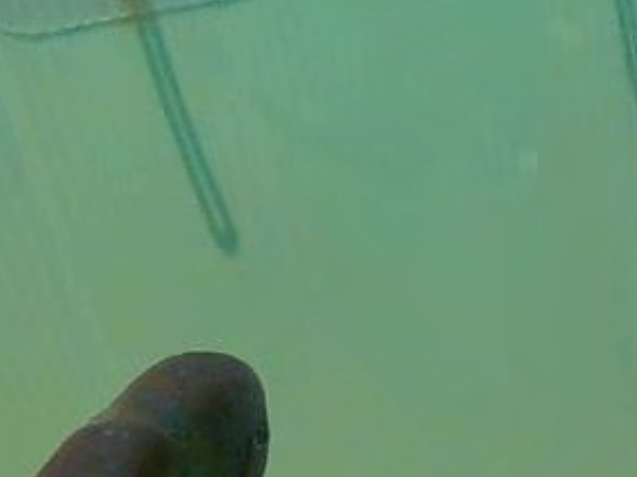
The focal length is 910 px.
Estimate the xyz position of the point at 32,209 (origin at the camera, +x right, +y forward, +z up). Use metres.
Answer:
(-0.051, 0.175, 0.004)

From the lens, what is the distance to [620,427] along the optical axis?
0.720ft

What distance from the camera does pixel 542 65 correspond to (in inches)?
7.24

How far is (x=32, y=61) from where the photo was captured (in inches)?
6.60

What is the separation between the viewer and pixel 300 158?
7.12 inches

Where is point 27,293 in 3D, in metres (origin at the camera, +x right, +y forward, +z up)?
(-0.054, 0.180, -0.011)

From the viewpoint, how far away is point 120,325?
0.185m

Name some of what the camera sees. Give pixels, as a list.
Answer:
- green board (489, 234)

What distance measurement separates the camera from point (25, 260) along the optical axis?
0.178 metres

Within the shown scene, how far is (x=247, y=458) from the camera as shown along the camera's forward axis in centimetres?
9.4

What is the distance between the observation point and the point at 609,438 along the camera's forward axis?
0.722ft
